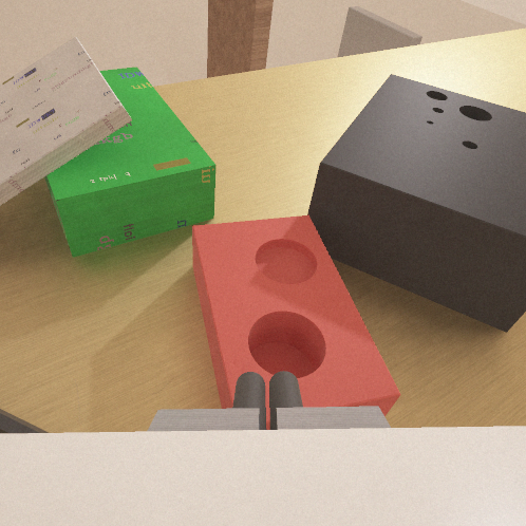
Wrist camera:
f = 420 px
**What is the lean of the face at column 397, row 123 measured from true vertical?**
Approximately 90°.

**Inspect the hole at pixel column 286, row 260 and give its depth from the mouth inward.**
Approximately 6 mm.

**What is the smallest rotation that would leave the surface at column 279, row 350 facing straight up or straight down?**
Approximately 0°.

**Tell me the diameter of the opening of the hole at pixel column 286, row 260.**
Approximately 29 mm.

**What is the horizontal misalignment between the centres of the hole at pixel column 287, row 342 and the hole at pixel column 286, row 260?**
Approximately 45 mm.

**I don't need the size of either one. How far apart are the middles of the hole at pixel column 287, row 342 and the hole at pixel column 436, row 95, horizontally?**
Approximately 208 mm.

